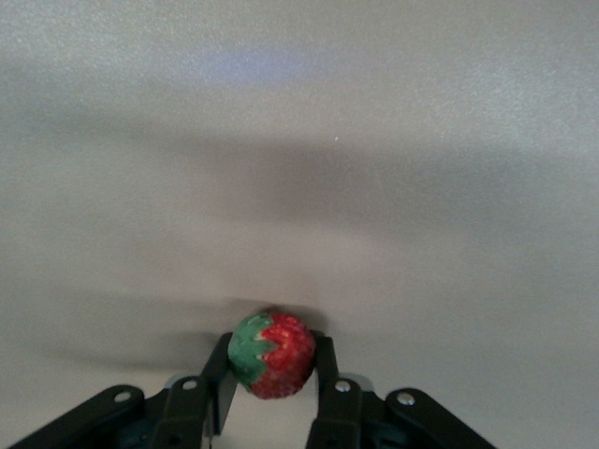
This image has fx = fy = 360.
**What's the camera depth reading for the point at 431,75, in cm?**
12.3 cm

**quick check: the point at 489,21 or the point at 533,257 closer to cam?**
the point at 489,21

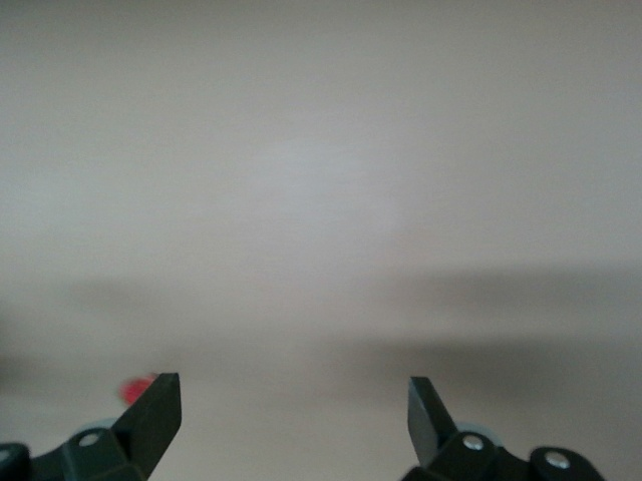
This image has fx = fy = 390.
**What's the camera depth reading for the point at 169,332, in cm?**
37.5 cm

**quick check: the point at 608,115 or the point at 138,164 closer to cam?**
the point at 608,115

